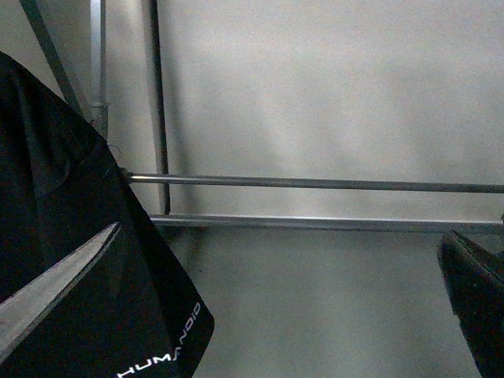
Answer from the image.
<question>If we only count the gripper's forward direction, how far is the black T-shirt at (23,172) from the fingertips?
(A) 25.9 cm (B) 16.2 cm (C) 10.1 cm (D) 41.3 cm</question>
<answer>B</answer>
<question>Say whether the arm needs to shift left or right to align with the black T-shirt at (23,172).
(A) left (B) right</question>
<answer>A</answer>
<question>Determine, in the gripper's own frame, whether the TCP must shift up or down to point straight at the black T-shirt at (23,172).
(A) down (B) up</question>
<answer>A</answer>
